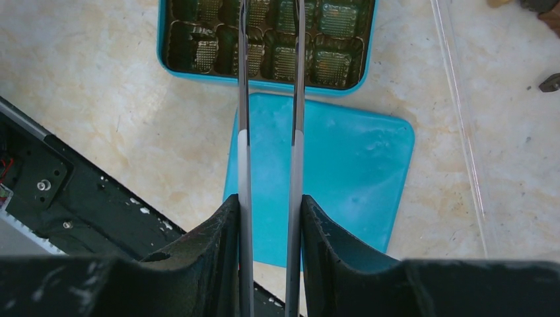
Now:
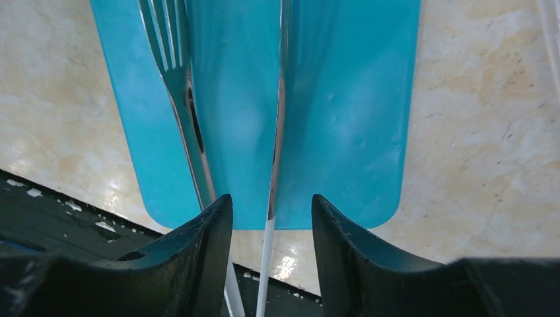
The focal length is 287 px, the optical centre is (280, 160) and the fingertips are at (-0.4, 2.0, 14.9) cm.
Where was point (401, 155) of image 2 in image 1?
[387, 239]
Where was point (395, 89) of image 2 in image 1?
[390, 198]
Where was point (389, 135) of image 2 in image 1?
[383, 225]
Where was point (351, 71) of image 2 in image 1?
[367, 184]
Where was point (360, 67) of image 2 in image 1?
[372, 182]
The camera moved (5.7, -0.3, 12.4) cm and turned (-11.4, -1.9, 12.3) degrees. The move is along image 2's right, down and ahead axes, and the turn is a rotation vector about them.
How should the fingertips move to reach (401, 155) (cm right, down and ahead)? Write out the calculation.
In image 1: (387, 239)
Lens distortion: small
Without the rotation = (387, 239) rotated by (11.4, 1.9, -12.3) degrees = (403, 156)
Shift in x = 403 - 401 = 2 px, too small to triangulate
Depth ≈ 18.4 cm
Right of the camera = (x - centre x) · depth / focal length = (401 - 280) · 18.4 / 287 = 7.8 cm
Down from the camera = (y - centre y) · depth / focal length = (155 - 160) · 18.4 / 287 = -0.3 cm
Offset = (right, down, depth) - fingertips = (7.8, -0.3, 18.4) - (-0.4, 2.0, 14.9) = (8.2, -2.3, 3.5) cm
Is that point where the fingertips would close? no
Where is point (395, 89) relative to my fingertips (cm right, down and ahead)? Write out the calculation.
In image 1: (390, 198)
Lens distortion: small, but the point shifts too little to triangulate reliably
Depth ≈ 16.8 cm
Right of the camera = (x - centre x) · depth / focal length = (395 - 280) · 16.8 / 287 = 6.7 cm
Down from the camera = (y - centre y) · depth / focal length = (89 - 160) · 16.8 / 287 = -4.2 cm
Offset = (right, down, depth) - fingertips = (6.7, -4.2, 16.8) - (-0.4, 2.0, 14.9) = (7.1, -6.2, 1.9) cm
Is that point where the fingertips would close? no
